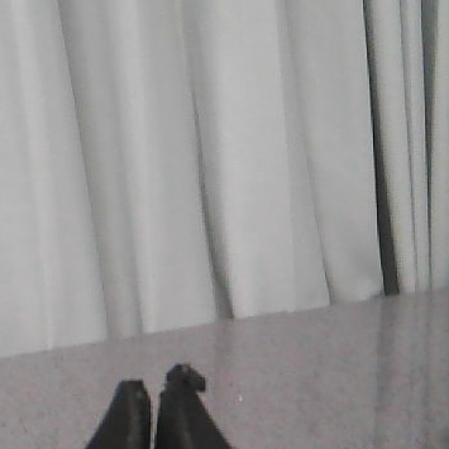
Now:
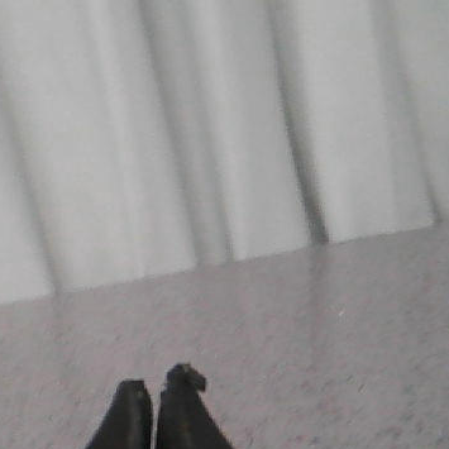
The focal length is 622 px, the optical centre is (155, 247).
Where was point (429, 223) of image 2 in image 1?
[325, 304]
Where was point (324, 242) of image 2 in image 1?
[230, 318]
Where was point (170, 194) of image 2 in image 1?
[83, 266]
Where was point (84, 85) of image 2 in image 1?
[2, 156]
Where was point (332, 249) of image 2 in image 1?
[236, 325]
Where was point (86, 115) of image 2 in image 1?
[3, 185]
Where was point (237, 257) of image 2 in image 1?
[147, 329]
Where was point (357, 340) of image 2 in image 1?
[254, 425]
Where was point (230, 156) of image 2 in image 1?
[144, 232]
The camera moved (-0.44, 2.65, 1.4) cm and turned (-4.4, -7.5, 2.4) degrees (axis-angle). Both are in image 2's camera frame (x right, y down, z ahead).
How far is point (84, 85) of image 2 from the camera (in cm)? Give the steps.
Match in image 1: (2, 156)
Lens distortion: small
With the camera's turn undone = (2, 156) rotated by (4.4, 7.5, -2.4) degrees = (80, 114)
Shift in y = 114 - 85 = 29 px
Pixels from centre = 114 - 247 = -133 px
Depth = (focal length * move down - pixels from centre * move ahead) / shift = (622 * 2.65 - (-133) * 1.4) / 29 = (1648.3 - (-186.2)) / 29 = 1834.5 / 29 = 63.3 cm
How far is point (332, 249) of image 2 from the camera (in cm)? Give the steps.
Match in image 1: (236, 325)
Lens distortion: small
With the camera's turn undone = (236, 325) rotated by (4.4, 7.5, -2.4) degrees = (322, 273)
Shift in y = 273 - 249 = 24 px
Pixels from centre = 273 - 247 = 26 px
Depth = (focal length * move down - pixels from centre * move ahead) / shift = (622 * 2.65 - 26 * 1.4) / 24 = (1648.3 - 36.4) / 24 = 1611.9 / 24 = 67.2 cm
